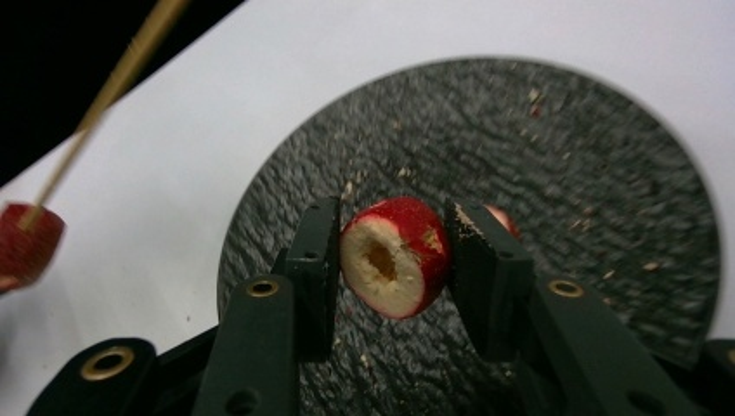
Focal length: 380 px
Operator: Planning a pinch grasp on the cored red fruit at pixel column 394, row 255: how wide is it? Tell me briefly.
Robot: Somewhere near 3 cm.
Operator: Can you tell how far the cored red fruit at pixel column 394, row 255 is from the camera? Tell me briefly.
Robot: About 9 cm.
